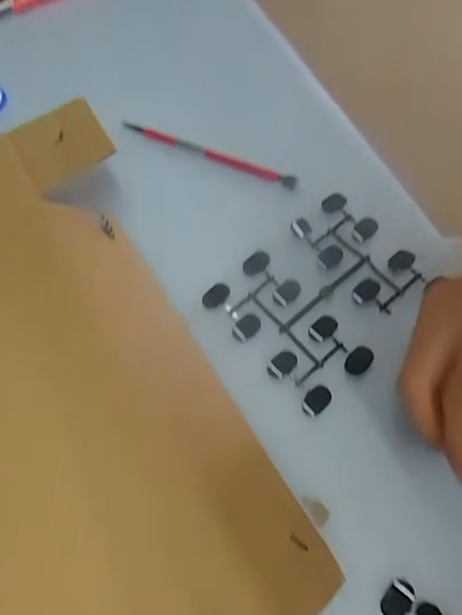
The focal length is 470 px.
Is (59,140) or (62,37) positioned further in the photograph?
(62,37)

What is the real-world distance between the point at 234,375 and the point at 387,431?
9.5 centimetres

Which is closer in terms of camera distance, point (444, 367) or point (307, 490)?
point (444, 367)

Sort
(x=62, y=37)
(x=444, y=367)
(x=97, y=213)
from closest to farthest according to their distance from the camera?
(x=444, y=367) → (x=97, y=213) → (x=62, y=37)

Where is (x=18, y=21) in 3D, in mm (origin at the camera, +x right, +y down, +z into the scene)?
(-182, -245, 405)

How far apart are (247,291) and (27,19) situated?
1.018ft

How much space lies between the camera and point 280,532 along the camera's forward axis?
235 millimetres

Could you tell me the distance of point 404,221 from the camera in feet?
2.00

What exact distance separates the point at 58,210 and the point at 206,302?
0.11 m

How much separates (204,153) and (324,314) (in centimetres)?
14.8

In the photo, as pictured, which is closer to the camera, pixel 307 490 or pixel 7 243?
pixel 307 490

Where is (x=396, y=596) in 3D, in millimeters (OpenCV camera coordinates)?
(83, 145, 237)

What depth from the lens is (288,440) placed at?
269 millimetres

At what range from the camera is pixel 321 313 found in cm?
29.3

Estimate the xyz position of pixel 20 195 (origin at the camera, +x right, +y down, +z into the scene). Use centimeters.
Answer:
(-12.7, -6.8, 28.6)

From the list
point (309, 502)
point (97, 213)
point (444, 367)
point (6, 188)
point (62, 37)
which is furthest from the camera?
point (62, 37)

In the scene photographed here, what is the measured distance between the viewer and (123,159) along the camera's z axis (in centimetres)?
34.6

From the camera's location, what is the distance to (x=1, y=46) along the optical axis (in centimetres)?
44.1

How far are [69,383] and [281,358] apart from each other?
0.14 meters

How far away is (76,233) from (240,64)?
0.16 meters

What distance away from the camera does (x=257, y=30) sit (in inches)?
10.92

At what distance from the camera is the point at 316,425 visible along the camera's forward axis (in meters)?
0.27

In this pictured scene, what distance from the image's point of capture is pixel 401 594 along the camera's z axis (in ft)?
0.78
